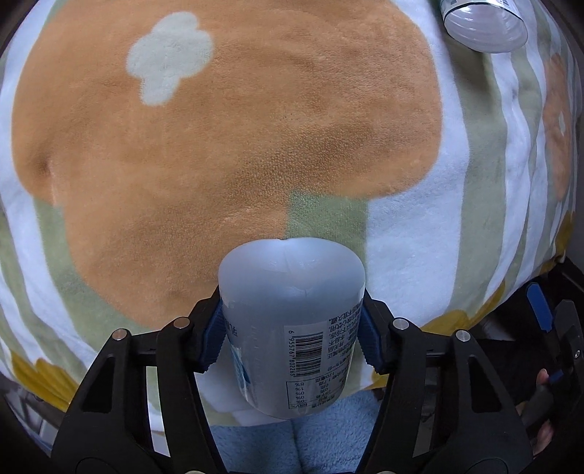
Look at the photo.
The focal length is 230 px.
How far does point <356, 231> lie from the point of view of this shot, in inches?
around 4.3 inches
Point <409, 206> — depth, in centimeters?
around 10.9 centimeters
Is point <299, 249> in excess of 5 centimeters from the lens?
yep
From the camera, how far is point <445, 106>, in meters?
around 0.092 meters
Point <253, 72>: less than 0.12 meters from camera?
yep
